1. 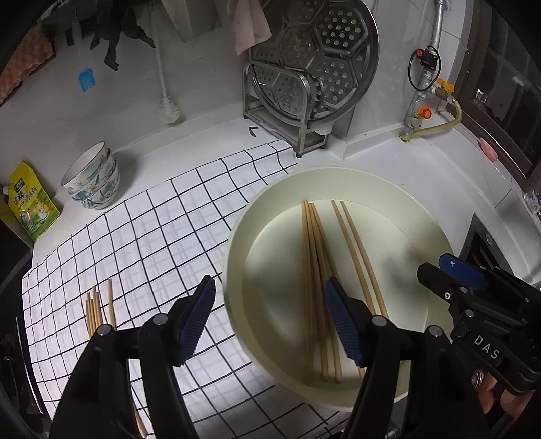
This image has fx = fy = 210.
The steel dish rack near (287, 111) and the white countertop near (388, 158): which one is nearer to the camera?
steel dish rack
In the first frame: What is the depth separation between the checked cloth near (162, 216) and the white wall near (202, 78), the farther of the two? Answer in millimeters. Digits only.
53
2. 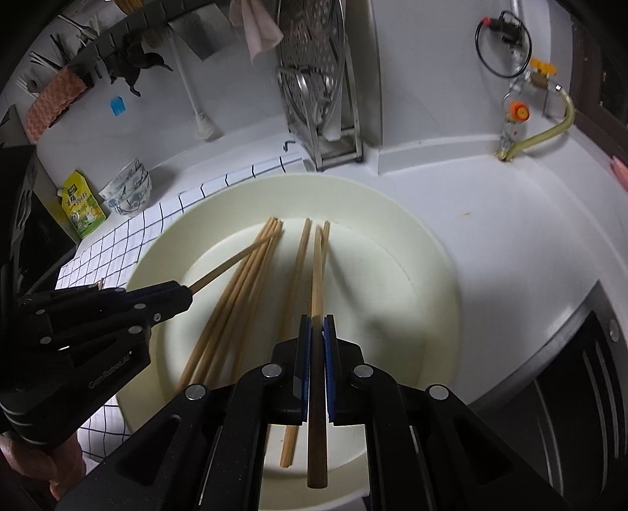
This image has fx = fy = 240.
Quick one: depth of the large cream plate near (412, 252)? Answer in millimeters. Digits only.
193
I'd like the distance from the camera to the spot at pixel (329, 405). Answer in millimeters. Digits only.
70
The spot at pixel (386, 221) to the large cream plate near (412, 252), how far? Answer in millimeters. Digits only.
38
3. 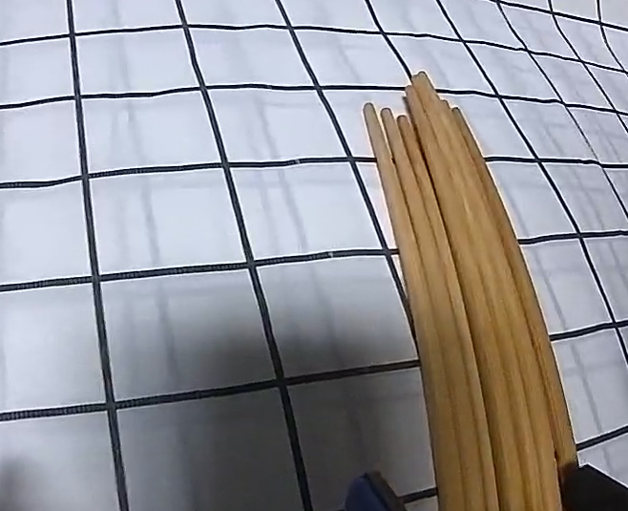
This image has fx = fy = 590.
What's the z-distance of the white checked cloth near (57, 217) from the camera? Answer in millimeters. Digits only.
168
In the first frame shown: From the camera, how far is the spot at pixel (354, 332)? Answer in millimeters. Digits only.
68
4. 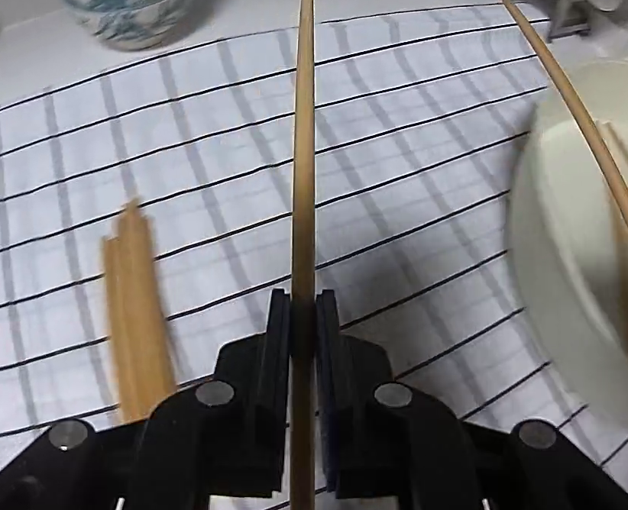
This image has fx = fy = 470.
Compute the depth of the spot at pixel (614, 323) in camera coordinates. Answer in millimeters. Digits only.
248
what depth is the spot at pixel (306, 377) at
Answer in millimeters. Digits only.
122
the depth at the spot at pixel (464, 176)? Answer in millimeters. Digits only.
317
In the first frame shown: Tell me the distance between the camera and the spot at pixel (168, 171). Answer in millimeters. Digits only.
369
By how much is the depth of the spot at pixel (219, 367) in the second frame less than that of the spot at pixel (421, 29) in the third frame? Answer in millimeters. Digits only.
94
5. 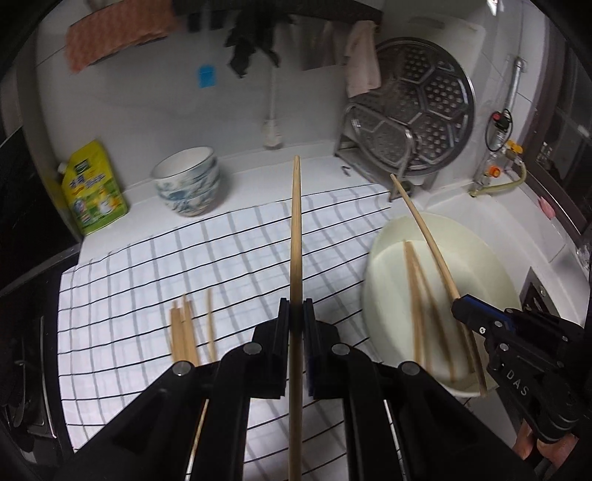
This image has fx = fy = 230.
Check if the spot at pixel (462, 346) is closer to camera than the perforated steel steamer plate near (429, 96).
Yes.
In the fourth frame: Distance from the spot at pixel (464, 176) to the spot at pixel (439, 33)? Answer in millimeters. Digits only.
143
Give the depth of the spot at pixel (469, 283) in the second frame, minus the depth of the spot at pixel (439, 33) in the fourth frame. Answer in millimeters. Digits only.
-143
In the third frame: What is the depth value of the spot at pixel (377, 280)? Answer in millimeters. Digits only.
188
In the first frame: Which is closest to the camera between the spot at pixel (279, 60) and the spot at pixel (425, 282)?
spot at pixel (425, 282)
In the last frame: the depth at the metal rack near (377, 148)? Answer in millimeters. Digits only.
451
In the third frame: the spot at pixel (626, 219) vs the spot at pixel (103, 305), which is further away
spot at pixel (626, 219)
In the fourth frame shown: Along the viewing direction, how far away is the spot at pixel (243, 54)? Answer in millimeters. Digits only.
330
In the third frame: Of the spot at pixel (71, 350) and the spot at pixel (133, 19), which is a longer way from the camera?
spot at pixel (133, 19)
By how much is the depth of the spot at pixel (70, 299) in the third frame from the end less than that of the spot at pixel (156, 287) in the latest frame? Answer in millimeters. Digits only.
131
